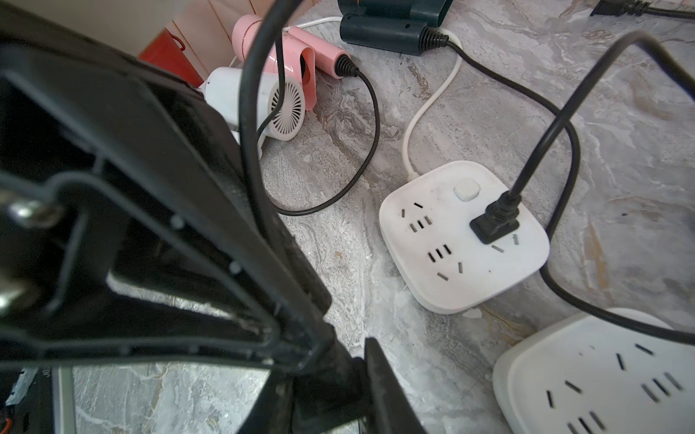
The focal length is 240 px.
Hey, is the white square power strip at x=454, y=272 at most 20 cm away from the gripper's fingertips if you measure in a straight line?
Yes
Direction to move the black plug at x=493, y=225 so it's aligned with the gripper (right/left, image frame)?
Left
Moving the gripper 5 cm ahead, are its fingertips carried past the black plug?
No
